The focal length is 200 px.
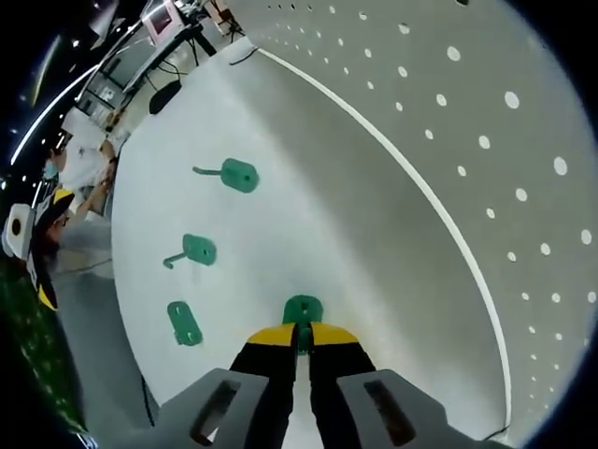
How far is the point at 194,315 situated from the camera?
0.154 metres

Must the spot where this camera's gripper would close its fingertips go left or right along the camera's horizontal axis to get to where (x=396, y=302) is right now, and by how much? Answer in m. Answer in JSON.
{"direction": "right", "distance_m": 0.050}

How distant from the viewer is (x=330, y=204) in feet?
0.456

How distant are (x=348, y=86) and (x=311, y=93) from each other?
0.214 ft

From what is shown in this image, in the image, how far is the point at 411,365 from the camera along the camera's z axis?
0.098 meters

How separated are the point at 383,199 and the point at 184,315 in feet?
0.634

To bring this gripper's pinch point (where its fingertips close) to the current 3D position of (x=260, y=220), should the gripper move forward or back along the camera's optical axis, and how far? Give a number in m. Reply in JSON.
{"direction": "forward", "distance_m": 0.025}

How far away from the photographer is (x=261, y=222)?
152mm

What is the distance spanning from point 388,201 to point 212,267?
151 mm

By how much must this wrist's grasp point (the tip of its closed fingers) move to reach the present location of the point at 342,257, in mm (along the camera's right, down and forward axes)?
(16, -38, 1)

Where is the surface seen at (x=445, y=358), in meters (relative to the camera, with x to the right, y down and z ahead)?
(0.102, 0.090, 0.090)

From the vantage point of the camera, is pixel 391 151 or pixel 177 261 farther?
pixel 177 261

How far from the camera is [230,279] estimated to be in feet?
0.493

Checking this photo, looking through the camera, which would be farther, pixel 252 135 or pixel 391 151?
pixel 252 135

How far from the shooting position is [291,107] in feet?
0.561

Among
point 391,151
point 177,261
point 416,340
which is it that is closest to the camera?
point 416,340

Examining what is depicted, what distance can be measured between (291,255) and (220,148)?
14.4 centimetres

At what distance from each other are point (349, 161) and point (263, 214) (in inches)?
3.12

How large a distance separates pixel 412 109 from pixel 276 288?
0.144 meters

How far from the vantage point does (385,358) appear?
105mm

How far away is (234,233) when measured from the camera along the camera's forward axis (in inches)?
6.20

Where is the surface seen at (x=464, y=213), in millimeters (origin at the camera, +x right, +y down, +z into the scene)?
(95, -10, 86)

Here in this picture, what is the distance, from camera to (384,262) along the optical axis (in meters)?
0.120

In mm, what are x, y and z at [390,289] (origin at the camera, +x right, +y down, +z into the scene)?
(57, 38, 115)

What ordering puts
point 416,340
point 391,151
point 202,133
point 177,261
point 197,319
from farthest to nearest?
1. point 202,133
2. point 177,261
3. point 197,319
4. point 391,151
5. point 416,340

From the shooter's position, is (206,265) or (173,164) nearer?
(206,265)

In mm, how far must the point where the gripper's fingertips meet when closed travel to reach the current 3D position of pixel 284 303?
25
